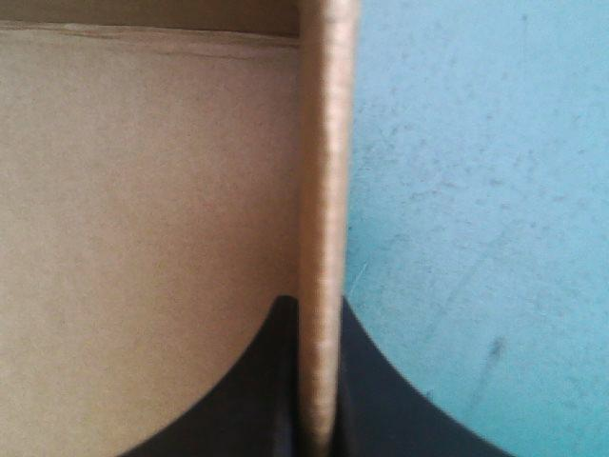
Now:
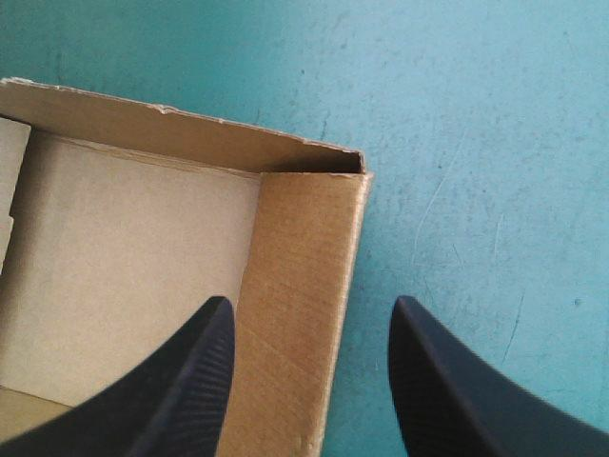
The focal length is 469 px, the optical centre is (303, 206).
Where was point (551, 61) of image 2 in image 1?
[478, 56]
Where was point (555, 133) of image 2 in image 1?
[455, 163]
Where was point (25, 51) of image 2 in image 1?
out of view
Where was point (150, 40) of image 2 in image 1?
out of view
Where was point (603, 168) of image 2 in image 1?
[505, 223]
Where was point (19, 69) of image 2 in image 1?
out of view
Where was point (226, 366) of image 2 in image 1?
on the gripper
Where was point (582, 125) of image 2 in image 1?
[494, 159]
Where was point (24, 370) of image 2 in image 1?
out of view
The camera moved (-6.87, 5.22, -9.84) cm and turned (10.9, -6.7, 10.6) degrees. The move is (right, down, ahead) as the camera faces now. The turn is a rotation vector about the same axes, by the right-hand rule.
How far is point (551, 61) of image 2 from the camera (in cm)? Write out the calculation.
Same point in image 1: (478, 56)
Lens distortion: small
With the camera's turn undone = (478, 56) rotated by (-10.9, 6.7, -10.6) degrees = (510, 111)
Parallax in y = 111 - 61 = 50 px
Pixels from centre = 111 - 206 = -95 px
Depth = (focal length * move down - pixels from centre * move ahead) / parallax = (469 * 5.22 - (-95) * (-9.84)) / 50 = (2448.18 - 934.8) / 50 = 1513.38 / 50 = 30.3 cm
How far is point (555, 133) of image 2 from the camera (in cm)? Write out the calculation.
Same point in image 1: (455, 163)
Lens distortion: small
With the camera's turn undone = (455, 163) rotated by (-10.9, 6.7, -10.6) degrees = (514, 219)
Parallax in y = 219 - 133 = 86 px
Pixels from centre = 219 - 206 = 13 px
Depth = (focal length * move down - pixels from centre * move ahead) / parallax = (469 * 5.22 - 13 * (-9.84)) / 86 = (2448.18 - (-127.92)) / 86 = 2576.1 / 86 = 30.0 cm
